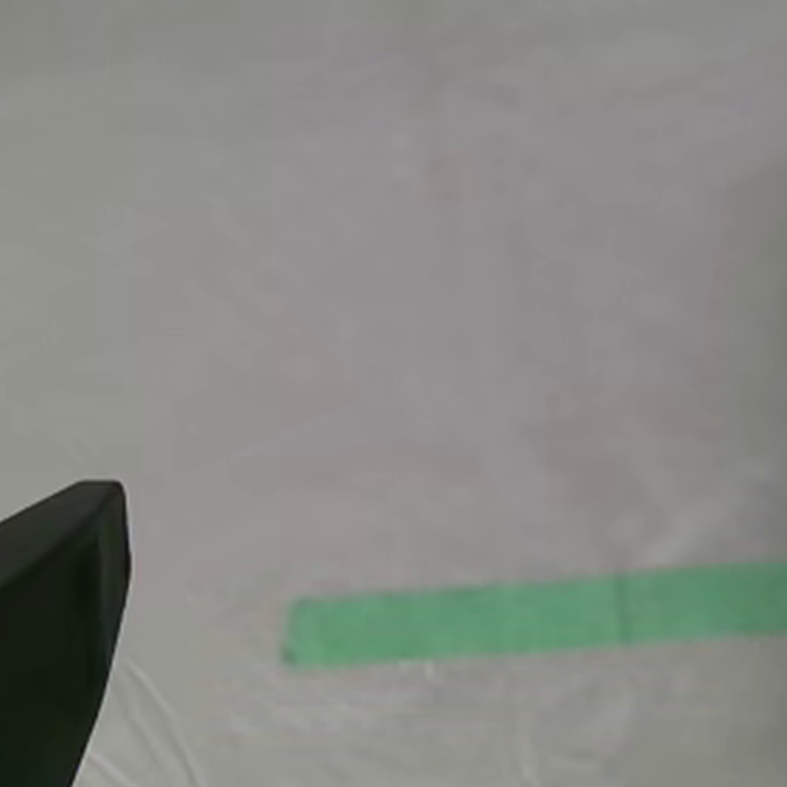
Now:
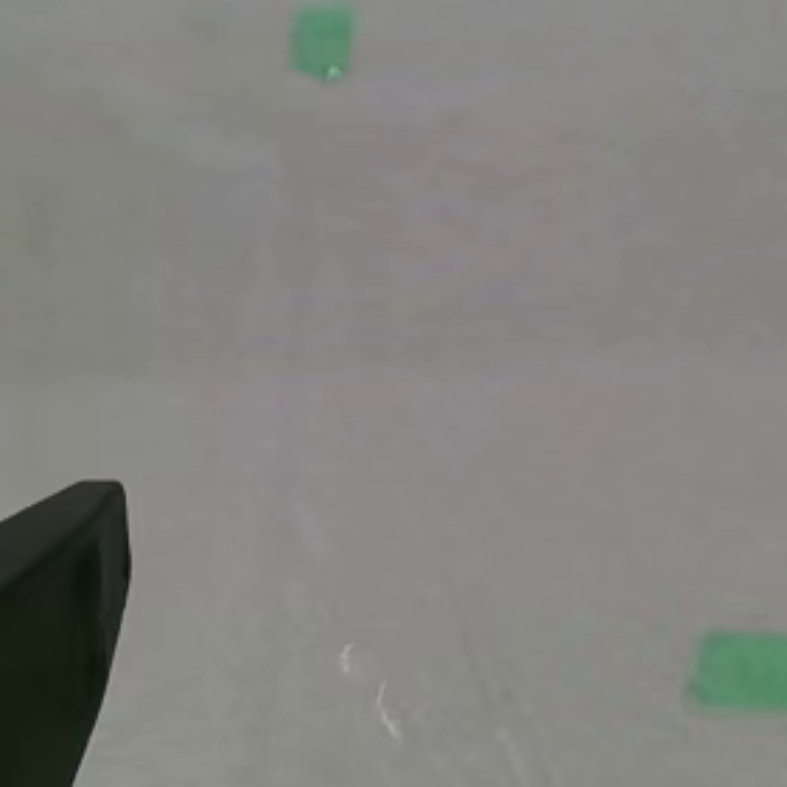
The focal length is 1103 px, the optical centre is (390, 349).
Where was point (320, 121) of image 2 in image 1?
out of view
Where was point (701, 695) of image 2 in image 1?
[293, 657]
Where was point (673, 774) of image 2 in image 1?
[276, 726]
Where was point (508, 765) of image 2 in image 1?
[141, 737]
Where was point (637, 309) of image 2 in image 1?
[202, 303]
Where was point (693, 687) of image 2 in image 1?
[285, 651]
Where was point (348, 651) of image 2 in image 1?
out of view
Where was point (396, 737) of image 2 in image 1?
hidden
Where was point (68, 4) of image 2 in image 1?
out of view
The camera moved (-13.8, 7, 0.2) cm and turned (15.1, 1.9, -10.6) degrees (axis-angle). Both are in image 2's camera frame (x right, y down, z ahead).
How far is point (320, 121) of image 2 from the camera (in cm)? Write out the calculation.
Same point in image 1: out of view, so can't triangulate
Depth by eye: about 33.7 cm
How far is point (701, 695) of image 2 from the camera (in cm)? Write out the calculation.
Same point in image 1: (293, 657)
Lens distortion: small
With the camera's turn undone = (293, 657) rotated by (-15.1, -1.9, 10.6) degrees = (151, 973)
Shift in x = 151 - 701 = -550 px
Pixels from centre = 151 - 390 = -239 px
Depth = (focal length * move right - pixels from centre * move ahead) / shift = (1103 * (-13.8) - (-239) * 0.2) / (-550) = (-15221.4 - (-47.8)) / (-550) = -15173.6 / (-550) = 27.6 cm
